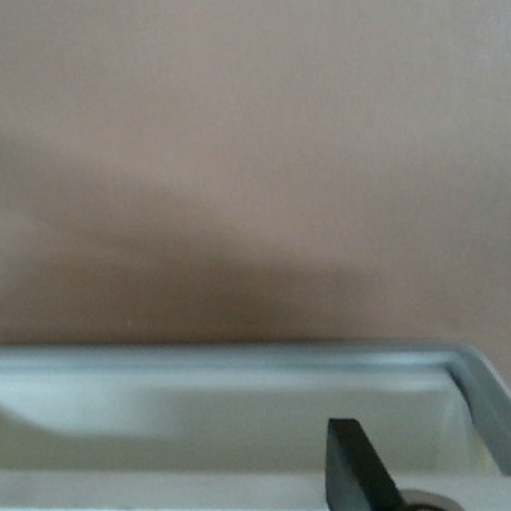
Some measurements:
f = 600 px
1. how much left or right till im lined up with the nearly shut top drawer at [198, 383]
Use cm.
1.6 cm right
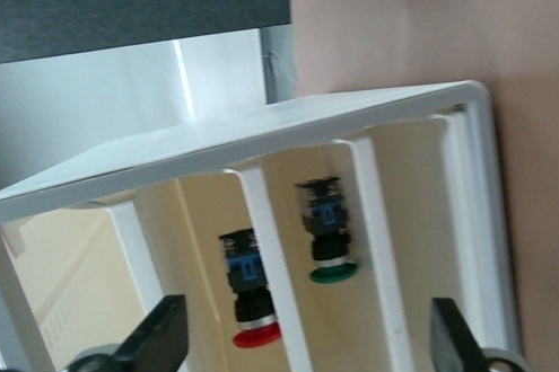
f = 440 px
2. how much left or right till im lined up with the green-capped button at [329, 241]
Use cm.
0.5 cm right
